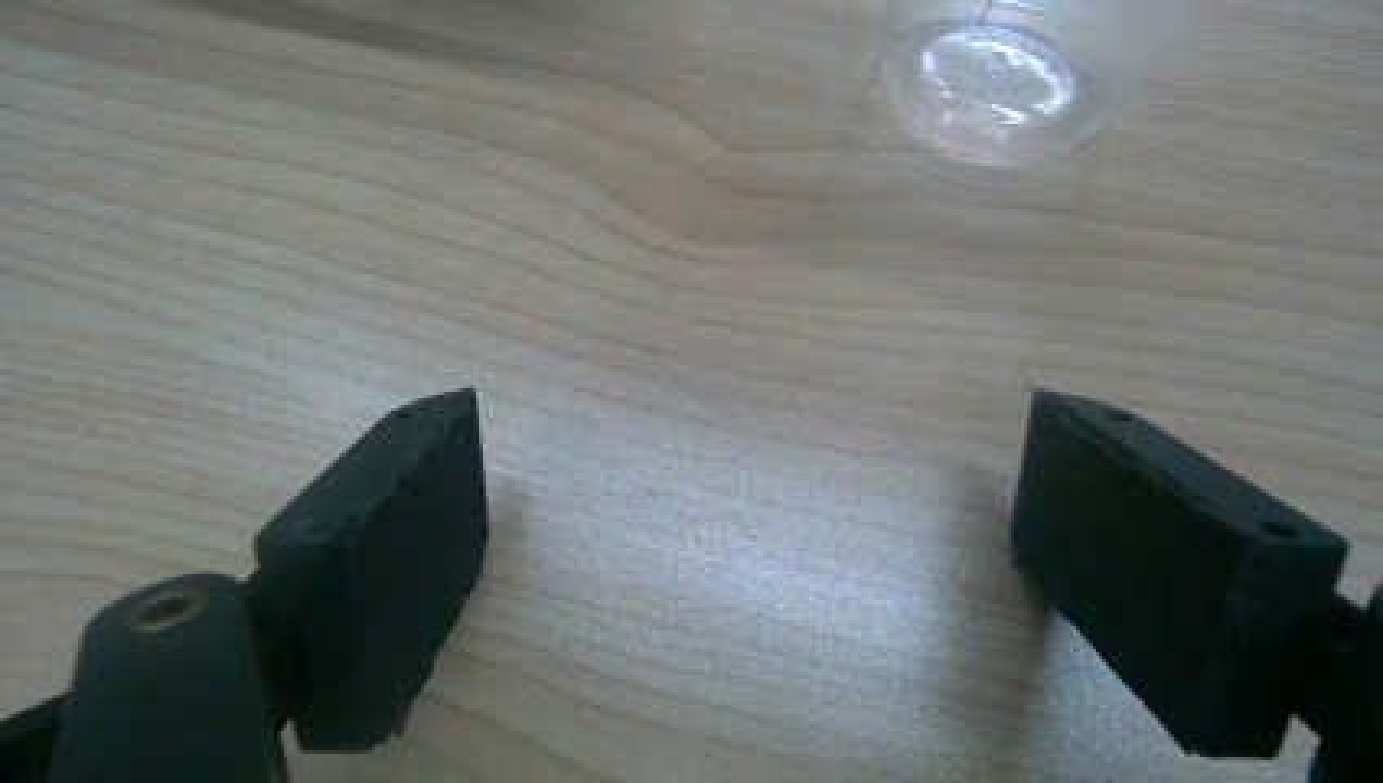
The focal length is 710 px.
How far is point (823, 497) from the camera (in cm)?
10.7
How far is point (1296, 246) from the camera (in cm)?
12.9
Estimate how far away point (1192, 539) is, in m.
0.063
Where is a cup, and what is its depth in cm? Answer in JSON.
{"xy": [1016, 73], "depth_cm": 15.1}
